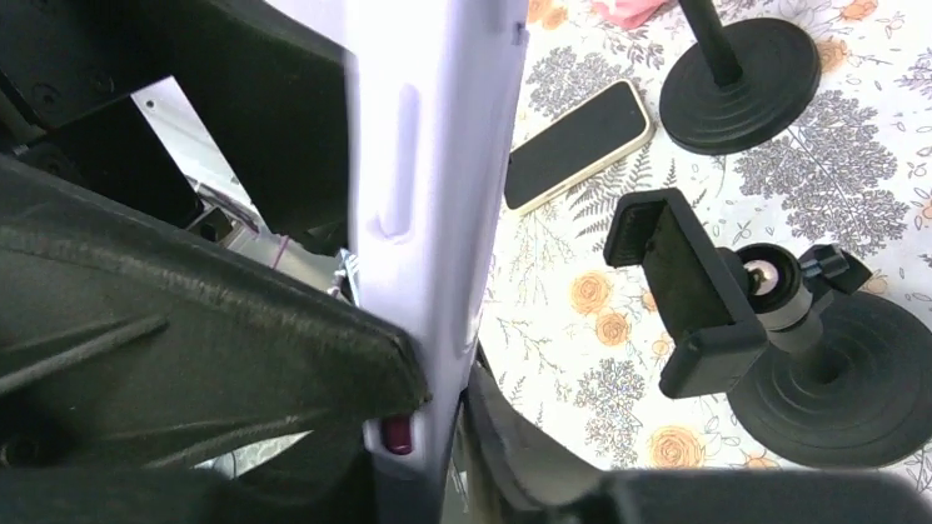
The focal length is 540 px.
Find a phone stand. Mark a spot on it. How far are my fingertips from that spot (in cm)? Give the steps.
Where the fingertips would meet: pixel (431, 373), depth ≈ 14.9 cm
Phone stand: pixel (739, 86), depth ≈ 40.9 cm
Ahead = object depth − fingertip depth = 40.9 − 14.9 = 26.0 cm
Right of the fingertips ≈ 23.4 cm
Down from the fingertips ≈ -18.6 cm
Straight-line distance = √(ahead² + right² + down²) = √(26.0² + 23.4² + (-18.6)²) = 39.6 cm
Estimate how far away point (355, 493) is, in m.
0.07
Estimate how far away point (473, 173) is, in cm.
6.3
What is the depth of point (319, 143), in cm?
14.2
